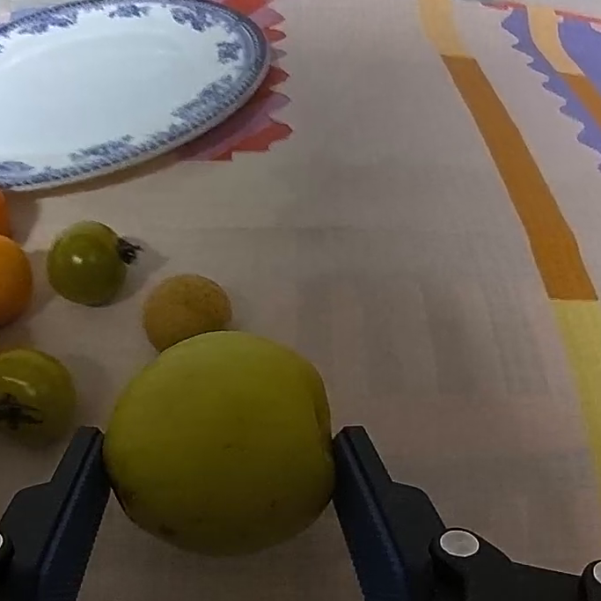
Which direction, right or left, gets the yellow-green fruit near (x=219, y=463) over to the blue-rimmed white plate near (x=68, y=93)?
left
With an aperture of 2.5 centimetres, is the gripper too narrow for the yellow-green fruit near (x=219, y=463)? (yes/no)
yes
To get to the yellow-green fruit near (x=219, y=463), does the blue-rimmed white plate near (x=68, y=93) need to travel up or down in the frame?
down
